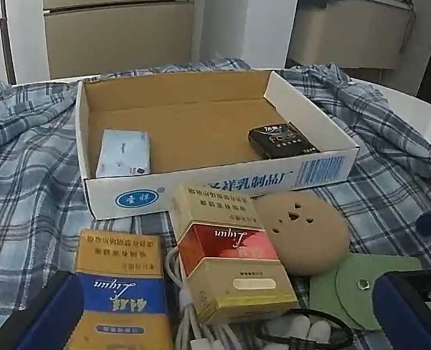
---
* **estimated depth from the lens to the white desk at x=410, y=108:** 513mm.
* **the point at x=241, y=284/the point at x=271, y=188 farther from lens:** The point at x=271, y=188.
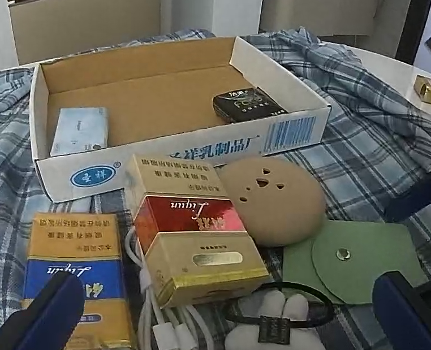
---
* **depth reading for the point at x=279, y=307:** 168mm.
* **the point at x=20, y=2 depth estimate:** 872mm.
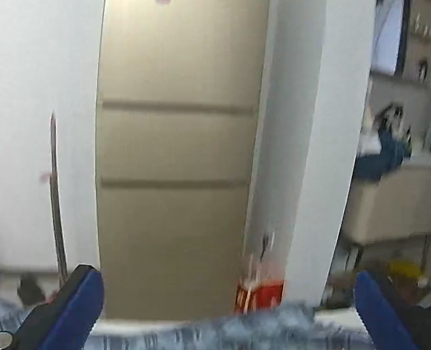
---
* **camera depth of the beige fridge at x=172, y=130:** 1071mm.
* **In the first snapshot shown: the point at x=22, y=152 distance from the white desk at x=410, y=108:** 564mm.
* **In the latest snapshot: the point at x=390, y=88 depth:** 1800mm.
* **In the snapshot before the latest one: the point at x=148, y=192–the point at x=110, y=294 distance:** 57mm.
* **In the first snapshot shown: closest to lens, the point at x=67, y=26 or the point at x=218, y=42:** The point at x=67, y=26.
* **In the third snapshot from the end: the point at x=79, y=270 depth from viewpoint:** 185mm.
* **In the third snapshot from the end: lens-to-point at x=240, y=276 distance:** 181mm.
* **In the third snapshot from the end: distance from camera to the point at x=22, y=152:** 298mm.
